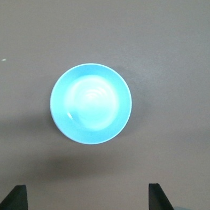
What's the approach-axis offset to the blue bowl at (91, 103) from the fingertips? roughly 7.5 inches
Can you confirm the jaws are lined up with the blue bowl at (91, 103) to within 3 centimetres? nope
